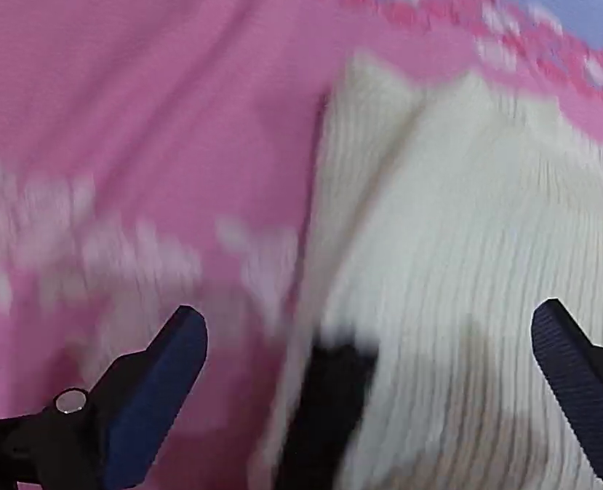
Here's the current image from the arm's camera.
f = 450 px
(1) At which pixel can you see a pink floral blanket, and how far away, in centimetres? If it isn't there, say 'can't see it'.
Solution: column 4, row 71, 17.4 cm
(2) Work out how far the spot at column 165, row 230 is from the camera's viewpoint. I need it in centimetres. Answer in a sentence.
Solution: Relative to the camera, the spot at column 165, row 230 sits at a depth of 15.7 cm.
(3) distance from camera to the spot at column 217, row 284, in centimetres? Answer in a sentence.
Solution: The camera is separated from the spot at column 217, row 284 by 15.3 cm.
